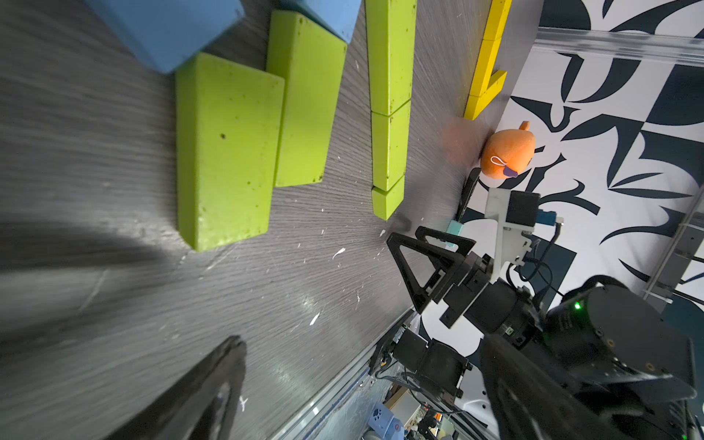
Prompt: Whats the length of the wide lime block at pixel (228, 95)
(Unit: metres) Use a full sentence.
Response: The actual length of the wide lime block at pixel (228, 95) is close to 0.060m.

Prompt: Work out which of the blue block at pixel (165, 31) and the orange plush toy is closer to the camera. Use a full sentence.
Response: Out of the blue block at pixel (165, 31) and the orange plush toy, closest to the camera is the blue block.

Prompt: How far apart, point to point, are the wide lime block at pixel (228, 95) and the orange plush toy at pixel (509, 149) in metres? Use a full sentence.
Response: The orange plush toy at pixel (509, 149) lies at a distance from the wide lime block at pixel (228, 95) of about 0.601m.

